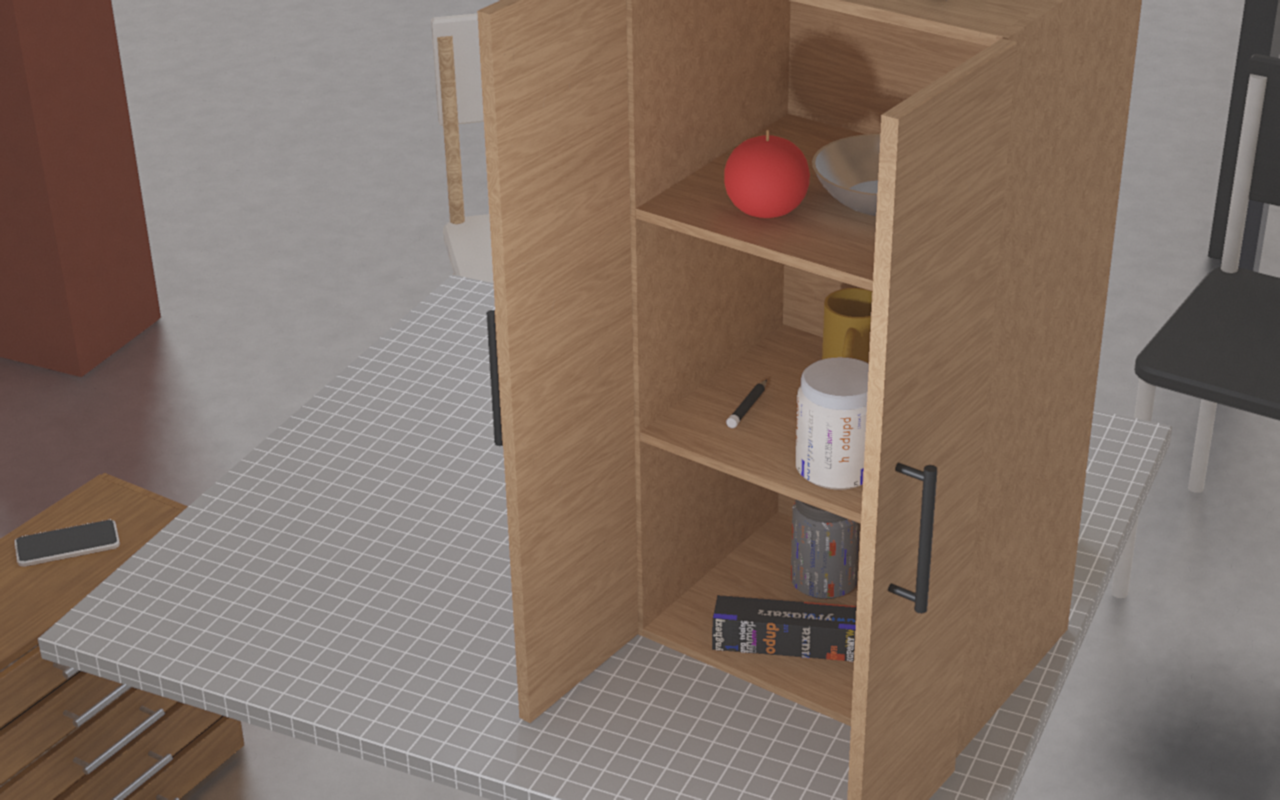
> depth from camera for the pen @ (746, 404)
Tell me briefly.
The pen @ (746, 404) sits 2.05 m from the camera.
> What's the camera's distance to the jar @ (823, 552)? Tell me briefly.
The depth of the jar @ (823, 552) is 2.15 m.
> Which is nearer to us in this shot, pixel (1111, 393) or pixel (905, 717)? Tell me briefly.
Of pixel (1111, 393) and pixel (905, 717), the one in front from the camera's view is pixel (905, 717).
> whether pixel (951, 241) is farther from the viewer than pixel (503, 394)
no
